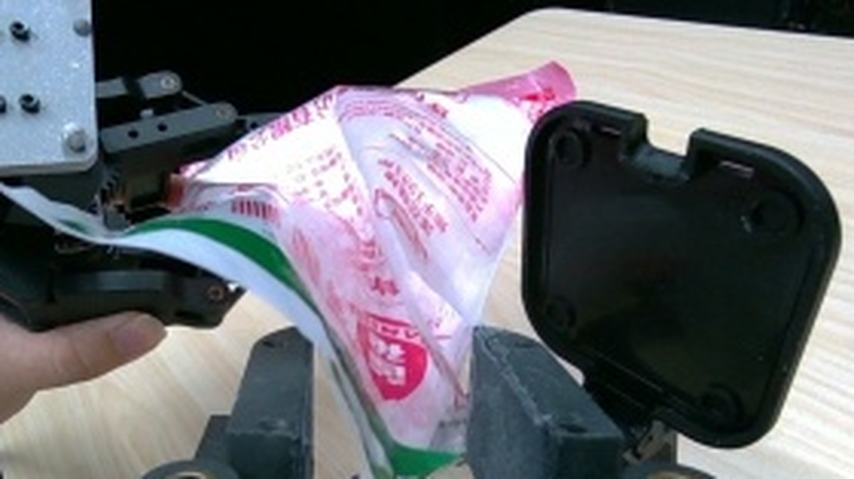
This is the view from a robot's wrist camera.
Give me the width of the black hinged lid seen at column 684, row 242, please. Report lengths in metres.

0.072

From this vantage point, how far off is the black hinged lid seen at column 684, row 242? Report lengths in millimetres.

143

